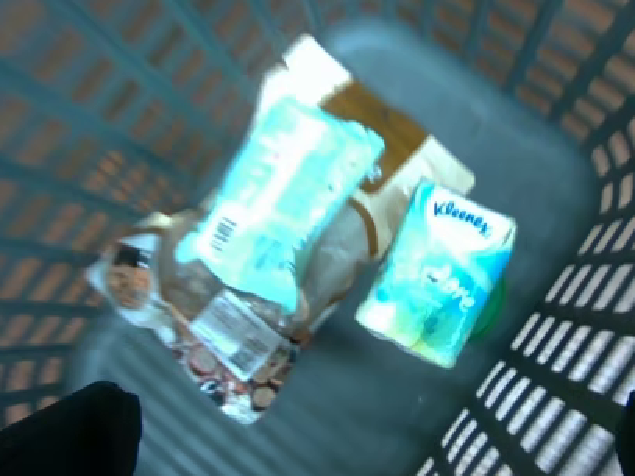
**Question:** Is point (49, 233) more than 0.4 m from where the picture was taken?
**Answer:** no

**Question:** By what amount is point (585, 136) deeper than point (53, 17), in meters?
**Answer:** 0.091

**Question:** Compare point (504, 81) with point (571, 14): which one is closer to the camera?
**Answer:** point (571, 14)

**Question:** the depth at point (439, 440), in meters?
**Answer:** 0.307

**Question:** How far off is point (325, 445) from whoever took this picture, in meters?
**Answer:** 0.337

